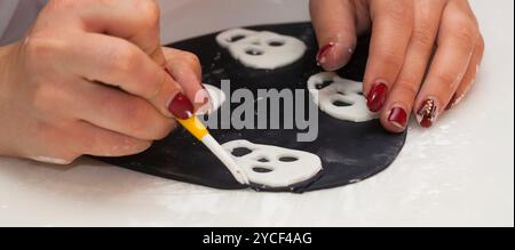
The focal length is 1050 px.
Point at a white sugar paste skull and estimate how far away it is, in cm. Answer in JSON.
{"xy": [274, 163], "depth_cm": 59.9}
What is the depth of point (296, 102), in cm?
66.3
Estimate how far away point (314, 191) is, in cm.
58.5
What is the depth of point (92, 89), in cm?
55.7
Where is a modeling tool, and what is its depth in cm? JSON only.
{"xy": [213, 146], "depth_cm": 58.7}
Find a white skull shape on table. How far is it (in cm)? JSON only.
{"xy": [340, 97], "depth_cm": 66.3}
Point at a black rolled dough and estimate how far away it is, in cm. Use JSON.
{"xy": [331, 144], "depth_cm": 61.7}
